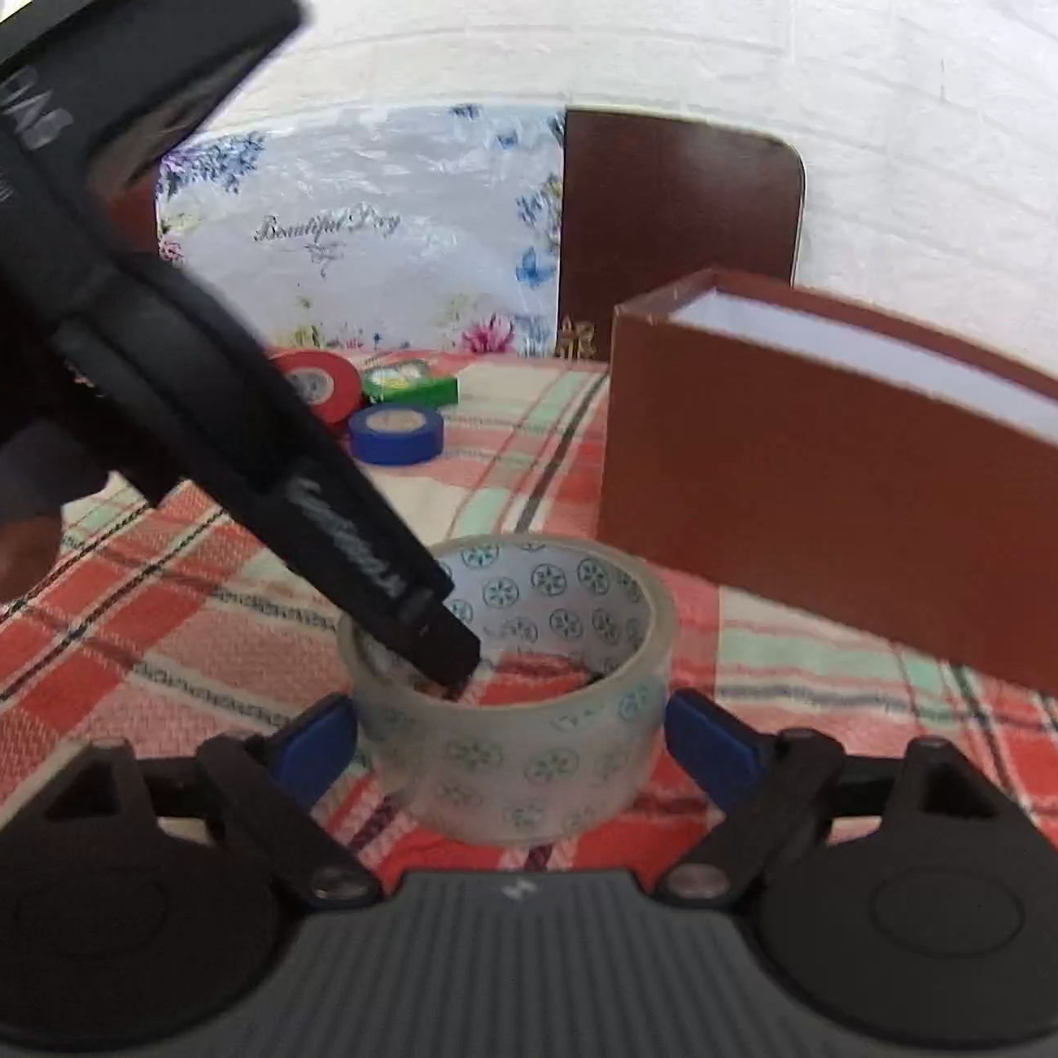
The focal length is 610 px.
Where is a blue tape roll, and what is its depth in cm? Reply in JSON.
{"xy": [387, 435], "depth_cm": 31.8}
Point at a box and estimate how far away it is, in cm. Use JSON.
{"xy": [853, 465], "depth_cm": 18.3}
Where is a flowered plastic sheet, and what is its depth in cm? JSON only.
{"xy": [373, 229], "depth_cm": 49.5}
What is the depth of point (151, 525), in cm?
25.7
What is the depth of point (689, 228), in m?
0.437
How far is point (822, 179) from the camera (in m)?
0.397
